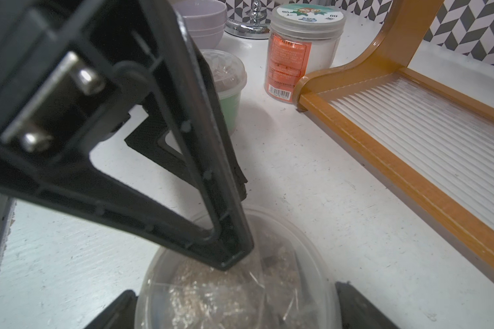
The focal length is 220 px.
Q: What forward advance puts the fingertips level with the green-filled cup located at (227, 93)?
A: 14.5 centimeters
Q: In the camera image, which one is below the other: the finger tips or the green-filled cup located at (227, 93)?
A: the finger tips
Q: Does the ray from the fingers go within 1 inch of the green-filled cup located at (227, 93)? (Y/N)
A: N
